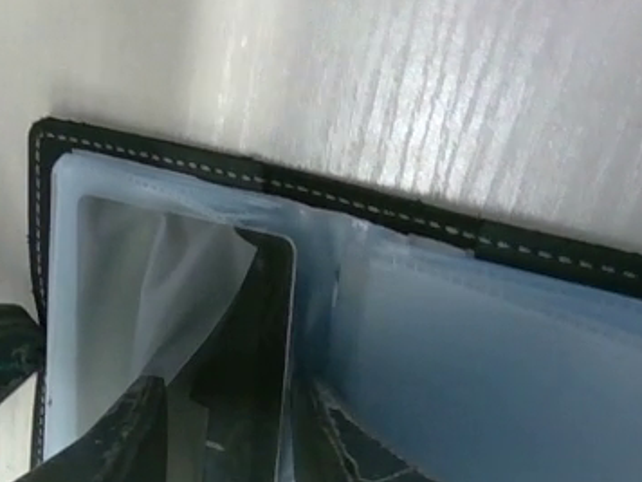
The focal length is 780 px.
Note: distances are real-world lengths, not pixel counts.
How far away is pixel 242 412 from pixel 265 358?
0.013 meters

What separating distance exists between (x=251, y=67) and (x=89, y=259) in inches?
2.21

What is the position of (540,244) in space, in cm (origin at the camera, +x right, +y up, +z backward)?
(3.5, -0.1, -13.0)

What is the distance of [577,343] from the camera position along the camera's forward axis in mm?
127

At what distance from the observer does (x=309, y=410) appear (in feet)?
0.404

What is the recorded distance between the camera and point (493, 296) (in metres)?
0.131

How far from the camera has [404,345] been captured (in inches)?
5.50

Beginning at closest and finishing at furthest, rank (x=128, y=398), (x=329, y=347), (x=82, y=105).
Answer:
1. (x=128, y=398)
2. (x=329, y=347)
3. (x=82, y=105)

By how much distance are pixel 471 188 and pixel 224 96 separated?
0.051 meters

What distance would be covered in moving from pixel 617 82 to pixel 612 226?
2.1 cm

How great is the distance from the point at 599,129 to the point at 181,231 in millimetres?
78

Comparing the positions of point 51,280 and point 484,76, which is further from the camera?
point 51,280

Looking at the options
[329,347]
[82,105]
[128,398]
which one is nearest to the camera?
[128,398]

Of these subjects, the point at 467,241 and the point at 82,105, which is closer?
the point at 467,241

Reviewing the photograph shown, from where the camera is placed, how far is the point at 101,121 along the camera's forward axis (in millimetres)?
166

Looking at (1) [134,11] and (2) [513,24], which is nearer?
(2) [513,24]

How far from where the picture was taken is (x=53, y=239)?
16.9cm

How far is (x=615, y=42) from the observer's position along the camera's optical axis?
0.394 feet

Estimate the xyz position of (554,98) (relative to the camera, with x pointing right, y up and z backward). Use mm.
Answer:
(35, 21, -125)

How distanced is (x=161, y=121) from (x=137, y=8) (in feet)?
0.075

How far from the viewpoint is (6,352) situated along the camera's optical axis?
0.557 feet

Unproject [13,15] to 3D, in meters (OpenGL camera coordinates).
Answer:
(-0.069, 0.051, -0.172)

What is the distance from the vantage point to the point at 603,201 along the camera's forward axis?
125 mm
